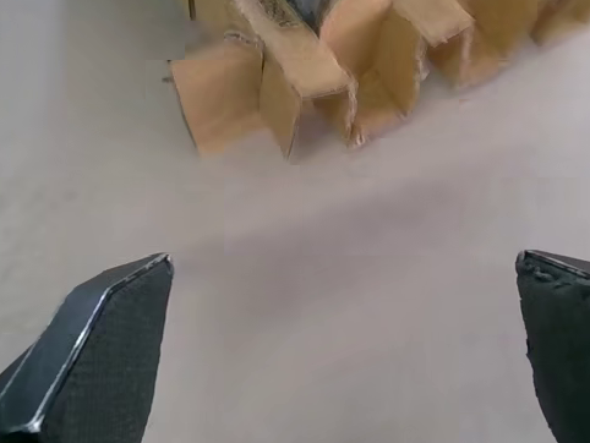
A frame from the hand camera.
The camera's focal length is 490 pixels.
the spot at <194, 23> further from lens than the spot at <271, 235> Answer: yes
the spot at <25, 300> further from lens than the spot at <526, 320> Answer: yes
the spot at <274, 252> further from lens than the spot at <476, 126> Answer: no
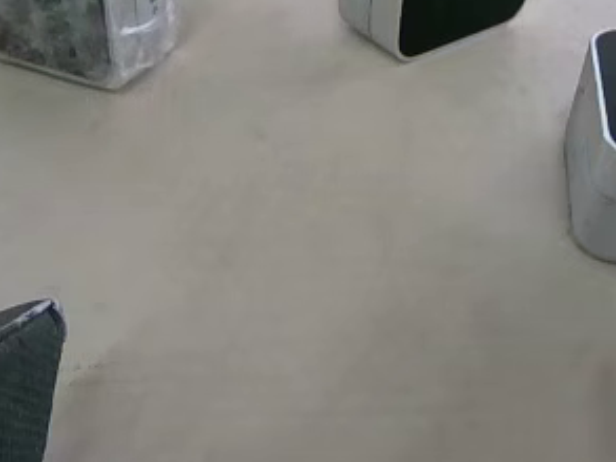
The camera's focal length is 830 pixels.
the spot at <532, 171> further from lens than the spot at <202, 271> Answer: yes
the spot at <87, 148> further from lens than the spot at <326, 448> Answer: yes
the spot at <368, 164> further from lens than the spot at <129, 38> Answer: no
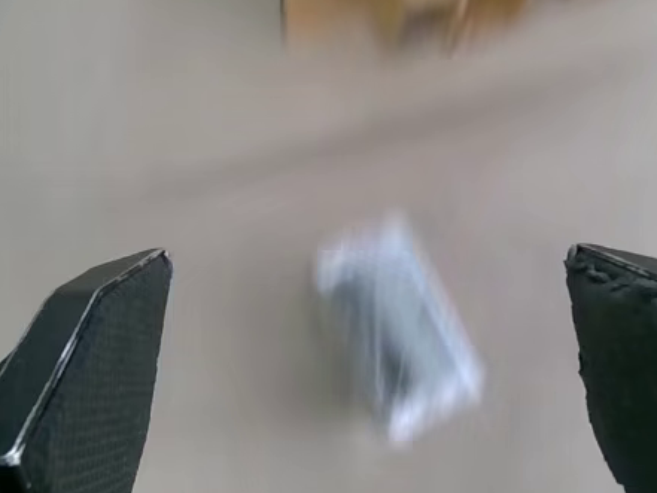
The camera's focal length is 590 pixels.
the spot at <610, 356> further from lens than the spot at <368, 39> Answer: no
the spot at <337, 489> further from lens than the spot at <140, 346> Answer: yes
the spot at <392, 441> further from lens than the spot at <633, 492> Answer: yes
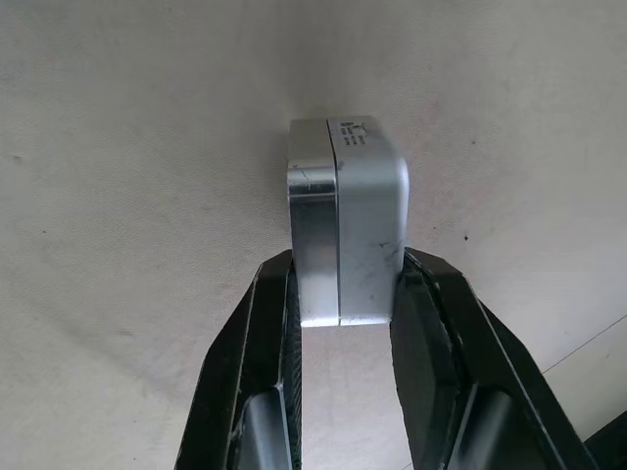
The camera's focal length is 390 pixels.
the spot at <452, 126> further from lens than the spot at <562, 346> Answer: no
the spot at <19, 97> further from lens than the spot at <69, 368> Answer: no
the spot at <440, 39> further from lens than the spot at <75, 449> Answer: no
